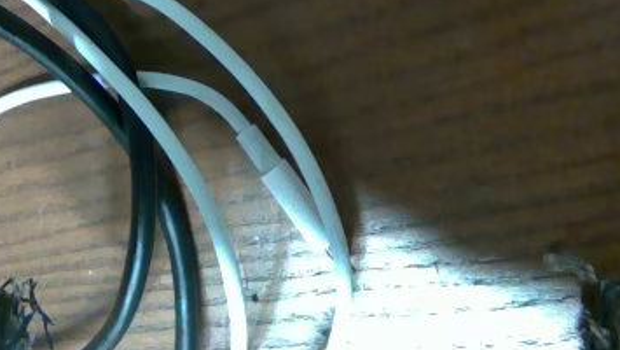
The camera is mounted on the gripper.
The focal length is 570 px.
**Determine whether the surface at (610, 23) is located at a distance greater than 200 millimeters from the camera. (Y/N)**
N

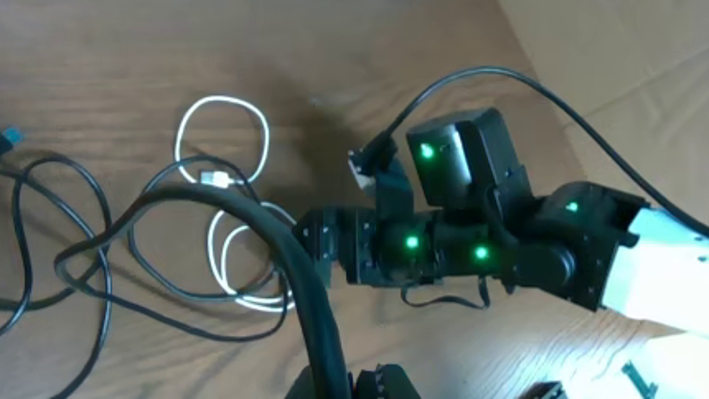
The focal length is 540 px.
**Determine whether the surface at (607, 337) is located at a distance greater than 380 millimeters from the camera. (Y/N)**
Y

